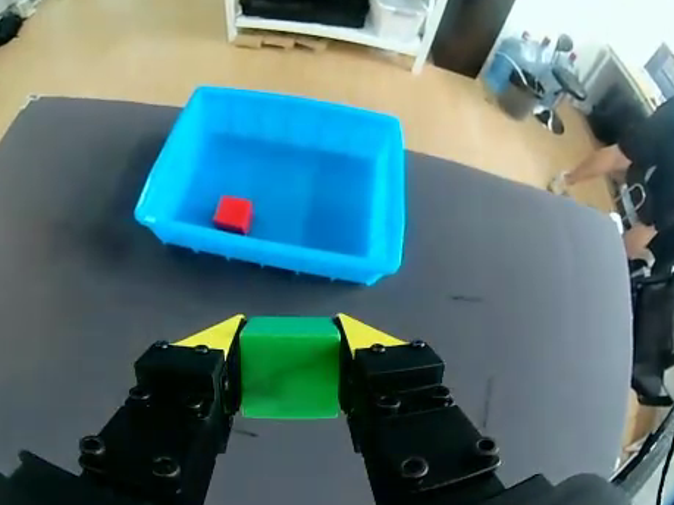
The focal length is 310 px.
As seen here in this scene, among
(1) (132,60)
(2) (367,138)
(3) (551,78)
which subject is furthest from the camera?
(3) (551,78)

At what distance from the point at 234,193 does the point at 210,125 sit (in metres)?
0.09

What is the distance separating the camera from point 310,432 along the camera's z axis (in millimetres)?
253

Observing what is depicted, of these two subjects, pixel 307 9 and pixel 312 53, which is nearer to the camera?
pixel 307 9

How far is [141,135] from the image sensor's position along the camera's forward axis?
333 millimetres

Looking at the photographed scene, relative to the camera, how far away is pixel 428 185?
14.40 inches

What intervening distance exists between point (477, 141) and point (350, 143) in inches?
53.70

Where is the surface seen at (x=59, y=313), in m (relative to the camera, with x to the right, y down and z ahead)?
(-0.299, 0.083, 0.238)

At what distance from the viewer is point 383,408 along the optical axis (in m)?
0.07

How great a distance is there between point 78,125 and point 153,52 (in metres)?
1.55

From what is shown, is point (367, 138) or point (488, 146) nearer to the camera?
point (367, 138)

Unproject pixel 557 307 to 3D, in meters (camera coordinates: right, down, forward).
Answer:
(0.299, 0.085, 0.340)

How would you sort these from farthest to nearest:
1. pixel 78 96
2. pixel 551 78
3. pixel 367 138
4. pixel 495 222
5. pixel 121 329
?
1. pixel 551 78
2. pixel 78 96
3. pixel 495 222
4. pixel 367 138
5. pixel 121 329

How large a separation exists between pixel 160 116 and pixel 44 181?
0.20m

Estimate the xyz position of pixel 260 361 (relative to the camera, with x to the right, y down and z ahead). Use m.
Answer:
(-0.024, 0.037, 0.096)

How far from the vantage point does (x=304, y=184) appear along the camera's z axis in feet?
1.10

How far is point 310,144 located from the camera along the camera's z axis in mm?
344

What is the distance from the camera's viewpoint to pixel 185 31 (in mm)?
1409

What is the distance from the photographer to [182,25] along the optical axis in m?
1.43

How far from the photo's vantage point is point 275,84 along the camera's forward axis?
4.379 ft

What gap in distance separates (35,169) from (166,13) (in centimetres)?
208.8

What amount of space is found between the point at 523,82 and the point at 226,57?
1.70 meters
